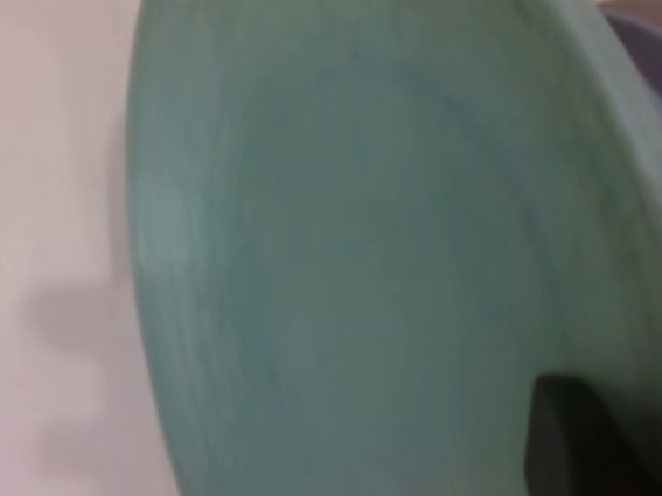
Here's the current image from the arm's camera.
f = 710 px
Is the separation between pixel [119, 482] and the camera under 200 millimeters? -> No
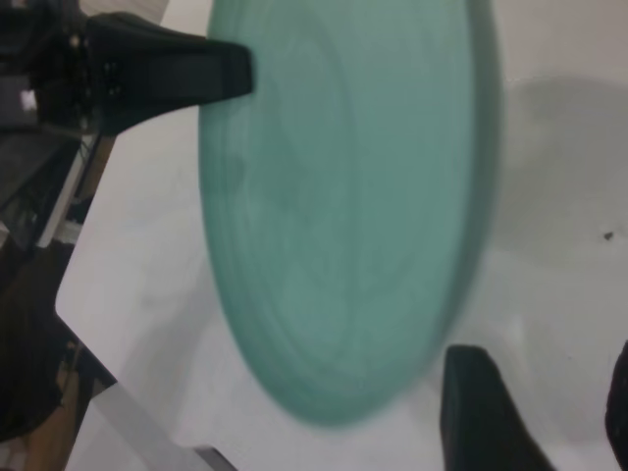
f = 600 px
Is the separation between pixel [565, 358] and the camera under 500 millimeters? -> Yes
